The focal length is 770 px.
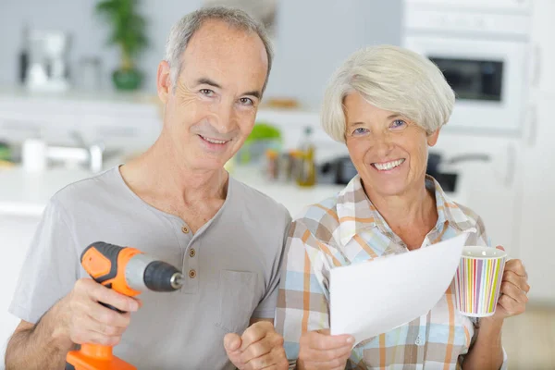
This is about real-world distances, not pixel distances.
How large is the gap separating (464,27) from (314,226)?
322cm

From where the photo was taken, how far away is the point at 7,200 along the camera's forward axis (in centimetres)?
272

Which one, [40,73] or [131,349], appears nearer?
[131,349]

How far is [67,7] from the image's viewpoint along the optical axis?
5.69 meters

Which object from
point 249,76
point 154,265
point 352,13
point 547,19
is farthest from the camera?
point 352,13

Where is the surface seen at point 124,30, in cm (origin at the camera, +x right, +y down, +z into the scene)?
(-110, -111, 550)

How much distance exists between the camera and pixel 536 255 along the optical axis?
473 centimetres

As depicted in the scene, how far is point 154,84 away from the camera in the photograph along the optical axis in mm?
5754

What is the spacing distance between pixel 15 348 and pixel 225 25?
789 millimetres

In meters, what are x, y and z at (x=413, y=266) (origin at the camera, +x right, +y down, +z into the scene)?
(0.24, 0.14, 1.34)

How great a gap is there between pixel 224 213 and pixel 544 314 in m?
3.45

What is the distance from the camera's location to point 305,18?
553 centimetres

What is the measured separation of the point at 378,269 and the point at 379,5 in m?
4.43

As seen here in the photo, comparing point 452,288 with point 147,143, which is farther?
point 147,143

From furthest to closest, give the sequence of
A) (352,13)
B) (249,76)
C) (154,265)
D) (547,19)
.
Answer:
1. (352,13)
2. (547,19)
3. (249,76)
4. (154,265)

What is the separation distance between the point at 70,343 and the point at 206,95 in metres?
0.56

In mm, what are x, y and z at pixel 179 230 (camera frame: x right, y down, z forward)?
(-211, 99, 1652)

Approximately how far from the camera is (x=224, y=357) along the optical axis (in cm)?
169

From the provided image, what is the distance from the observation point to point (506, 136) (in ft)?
15.3

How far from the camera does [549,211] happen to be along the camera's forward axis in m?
4.68

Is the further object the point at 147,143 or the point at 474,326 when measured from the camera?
the point at 147,143

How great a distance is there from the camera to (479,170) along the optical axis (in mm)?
4703

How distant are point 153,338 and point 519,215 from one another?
358cm
